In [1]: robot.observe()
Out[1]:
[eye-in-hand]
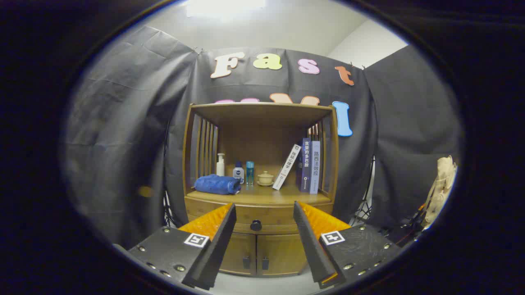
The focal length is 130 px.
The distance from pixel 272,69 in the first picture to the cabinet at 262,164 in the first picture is 84.7cm.
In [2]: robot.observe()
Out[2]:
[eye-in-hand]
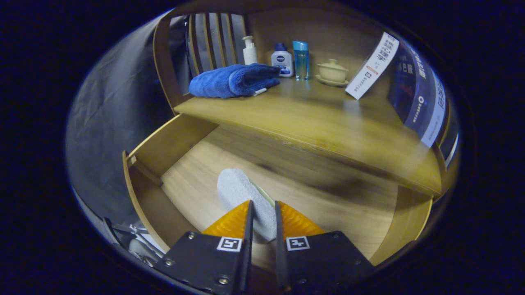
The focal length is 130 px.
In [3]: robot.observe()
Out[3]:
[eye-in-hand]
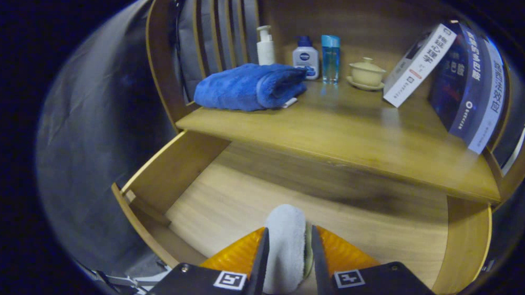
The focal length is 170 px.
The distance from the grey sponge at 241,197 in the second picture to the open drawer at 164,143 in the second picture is 24.3cm.
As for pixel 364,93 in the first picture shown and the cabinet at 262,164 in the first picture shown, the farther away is pixel 364,93 in the first picture shown.
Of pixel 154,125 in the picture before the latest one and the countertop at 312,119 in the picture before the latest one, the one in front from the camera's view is the countertop at 312,119 in the picture before the latest one.
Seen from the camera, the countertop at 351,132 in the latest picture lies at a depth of 18.6cm.
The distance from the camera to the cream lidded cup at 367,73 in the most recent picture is 26.5cm.
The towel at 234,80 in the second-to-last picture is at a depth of 17.8cm.
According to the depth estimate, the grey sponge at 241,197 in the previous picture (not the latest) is 14.7cm from the camera.
